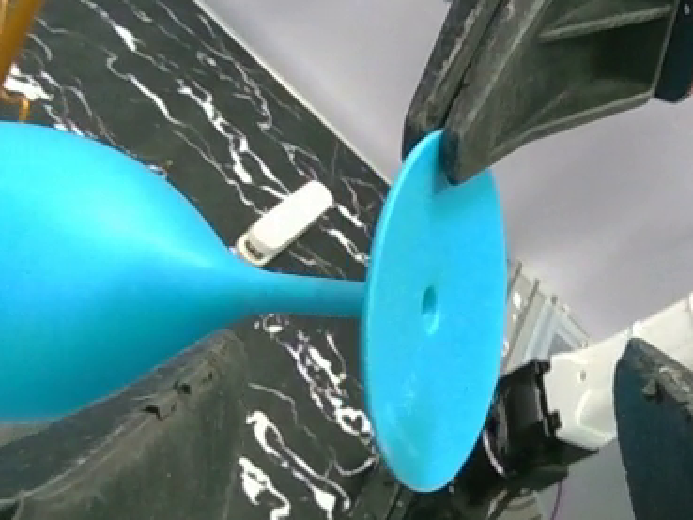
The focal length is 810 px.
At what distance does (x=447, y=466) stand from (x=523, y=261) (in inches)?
30.51

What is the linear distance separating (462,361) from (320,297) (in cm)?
3.6

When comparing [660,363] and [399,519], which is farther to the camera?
[399,519]

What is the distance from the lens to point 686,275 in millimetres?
848

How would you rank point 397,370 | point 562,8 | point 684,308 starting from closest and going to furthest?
point 397,370
point 562,8
point 684,308

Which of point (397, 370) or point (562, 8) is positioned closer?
point (397, 370)

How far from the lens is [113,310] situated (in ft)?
0.54

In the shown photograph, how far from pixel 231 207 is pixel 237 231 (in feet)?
0.08

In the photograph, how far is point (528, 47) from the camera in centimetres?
16.5

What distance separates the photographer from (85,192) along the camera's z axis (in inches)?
6.64

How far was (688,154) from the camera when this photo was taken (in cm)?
76.9

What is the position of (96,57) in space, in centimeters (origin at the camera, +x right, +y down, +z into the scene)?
(-21.3, -17.5, 72.5)

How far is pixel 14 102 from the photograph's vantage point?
650 mm

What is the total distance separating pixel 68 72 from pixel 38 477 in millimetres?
672

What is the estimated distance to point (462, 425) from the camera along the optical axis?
0.18 m

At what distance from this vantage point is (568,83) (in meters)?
0.19

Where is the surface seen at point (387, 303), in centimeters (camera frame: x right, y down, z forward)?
(0.8, 0.8, 14.7)

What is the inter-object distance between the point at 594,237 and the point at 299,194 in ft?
1.12

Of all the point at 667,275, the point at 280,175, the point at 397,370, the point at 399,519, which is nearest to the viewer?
the point at 397,370

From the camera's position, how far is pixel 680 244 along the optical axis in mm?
831

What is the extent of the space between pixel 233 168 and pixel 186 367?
645 mm

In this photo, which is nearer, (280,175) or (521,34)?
(521,34)

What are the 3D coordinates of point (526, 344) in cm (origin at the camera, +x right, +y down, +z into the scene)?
(19.6, 9.1, 86.7)
